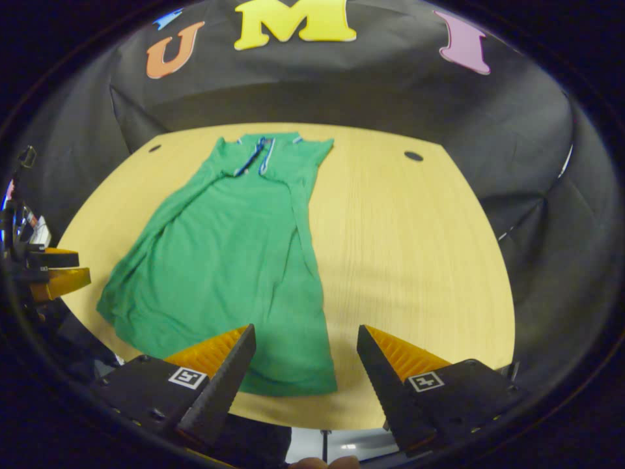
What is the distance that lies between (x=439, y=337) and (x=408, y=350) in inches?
6.33

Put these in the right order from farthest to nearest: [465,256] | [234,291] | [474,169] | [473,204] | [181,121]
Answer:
1. [181,121]
2. [474,169]
3. [473,204]
4. [465,256]
5. [234,291]

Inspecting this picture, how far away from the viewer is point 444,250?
284 mm

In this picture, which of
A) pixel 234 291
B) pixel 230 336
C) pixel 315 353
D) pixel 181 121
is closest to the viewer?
pixel 230 336

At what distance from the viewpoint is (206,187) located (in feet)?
1.168

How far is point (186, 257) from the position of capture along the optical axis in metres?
0.259

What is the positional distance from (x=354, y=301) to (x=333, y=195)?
0.207 metres

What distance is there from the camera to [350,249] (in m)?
0.285

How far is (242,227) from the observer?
301mm

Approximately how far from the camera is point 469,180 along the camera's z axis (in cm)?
52.5

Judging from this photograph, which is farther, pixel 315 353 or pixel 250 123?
pixel 250 123

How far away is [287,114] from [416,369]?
0.716m

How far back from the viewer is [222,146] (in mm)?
463

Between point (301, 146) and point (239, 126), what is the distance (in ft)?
1.040

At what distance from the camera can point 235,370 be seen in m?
0.088

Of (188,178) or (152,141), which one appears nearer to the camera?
(188,178)

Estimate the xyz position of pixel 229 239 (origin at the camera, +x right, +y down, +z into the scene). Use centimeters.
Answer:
(-12.0, 0.8, 28.5)

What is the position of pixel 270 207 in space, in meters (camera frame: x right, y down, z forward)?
(-0.068, -0.050, 0.331)

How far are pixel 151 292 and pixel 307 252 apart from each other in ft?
0.779

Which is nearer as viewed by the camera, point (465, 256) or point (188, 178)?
point (465, 256)

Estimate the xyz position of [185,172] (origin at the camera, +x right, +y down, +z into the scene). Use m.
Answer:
(-0.297, -0.169, 0.407)

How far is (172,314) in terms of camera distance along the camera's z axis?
204 millimetres

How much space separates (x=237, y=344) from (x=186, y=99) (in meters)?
0.831
